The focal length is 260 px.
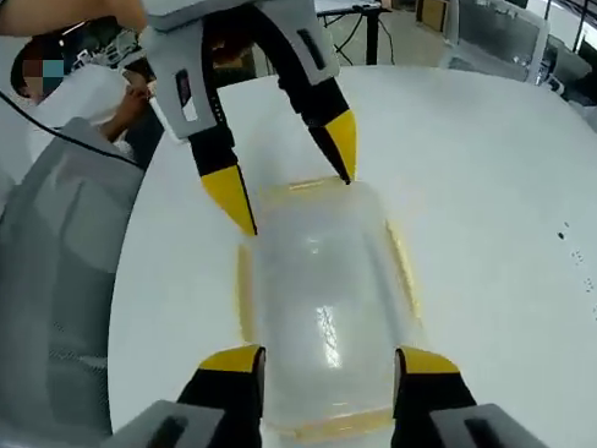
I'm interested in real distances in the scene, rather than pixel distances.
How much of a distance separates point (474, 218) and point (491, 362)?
0.533ft

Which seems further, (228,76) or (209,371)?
(228,76)

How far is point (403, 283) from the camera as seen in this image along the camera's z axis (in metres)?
0.22

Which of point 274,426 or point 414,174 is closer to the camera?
point 274,426

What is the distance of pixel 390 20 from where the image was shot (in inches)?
126.17

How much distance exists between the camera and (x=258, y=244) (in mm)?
266

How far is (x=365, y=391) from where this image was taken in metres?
0.17

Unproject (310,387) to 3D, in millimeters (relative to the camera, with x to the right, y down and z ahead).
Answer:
(6, 134, 181)

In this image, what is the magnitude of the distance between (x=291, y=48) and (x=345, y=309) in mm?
202

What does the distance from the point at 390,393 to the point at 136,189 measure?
0.43 m

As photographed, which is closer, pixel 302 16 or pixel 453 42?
pixel 302 16

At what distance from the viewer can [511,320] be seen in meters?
0.17

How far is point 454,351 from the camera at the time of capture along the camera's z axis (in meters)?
0.17

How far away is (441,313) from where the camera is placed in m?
0.20

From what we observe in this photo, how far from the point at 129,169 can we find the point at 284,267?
0.31m

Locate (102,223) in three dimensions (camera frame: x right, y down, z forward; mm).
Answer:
(-284, -1, 292)

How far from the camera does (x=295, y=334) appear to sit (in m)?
0.21
